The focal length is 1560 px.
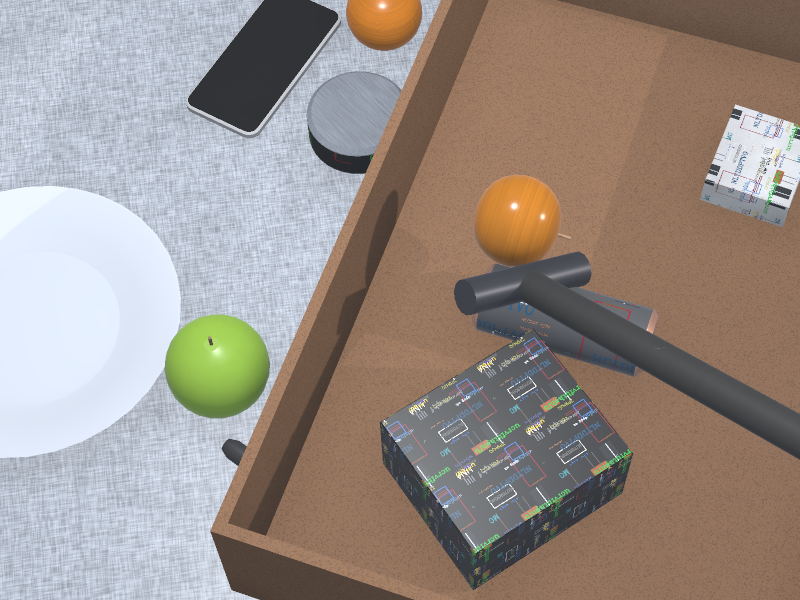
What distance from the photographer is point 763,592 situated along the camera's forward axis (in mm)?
1111

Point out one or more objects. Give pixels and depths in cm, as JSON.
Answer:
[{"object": "box", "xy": [755, 166], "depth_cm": 124.9}, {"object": "can", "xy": [350, 119], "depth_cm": 127.8}]

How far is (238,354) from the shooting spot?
3.737ft

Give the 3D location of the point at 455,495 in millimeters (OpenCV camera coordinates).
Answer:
(38, 134, 1071)

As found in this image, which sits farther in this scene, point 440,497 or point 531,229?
point 531,229

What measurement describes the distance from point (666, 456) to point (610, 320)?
14.0cm

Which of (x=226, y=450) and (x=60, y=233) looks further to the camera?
(x=60, y=233)

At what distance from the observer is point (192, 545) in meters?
1.140

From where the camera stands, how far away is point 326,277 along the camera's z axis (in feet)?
3.637

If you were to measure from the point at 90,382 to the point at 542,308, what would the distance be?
353 mm

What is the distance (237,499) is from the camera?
3.374 feet

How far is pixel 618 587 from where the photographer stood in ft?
3.657

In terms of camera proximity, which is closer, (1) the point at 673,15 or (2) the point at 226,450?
(2) the point at 226,450

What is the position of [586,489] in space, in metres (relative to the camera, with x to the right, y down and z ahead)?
(0.130, 0.132, 1.086)

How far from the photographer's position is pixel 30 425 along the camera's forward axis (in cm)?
117.8

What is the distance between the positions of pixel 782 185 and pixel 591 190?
0.498ft

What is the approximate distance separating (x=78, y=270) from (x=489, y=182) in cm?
34.1

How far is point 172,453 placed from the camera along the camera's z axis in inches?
46.29
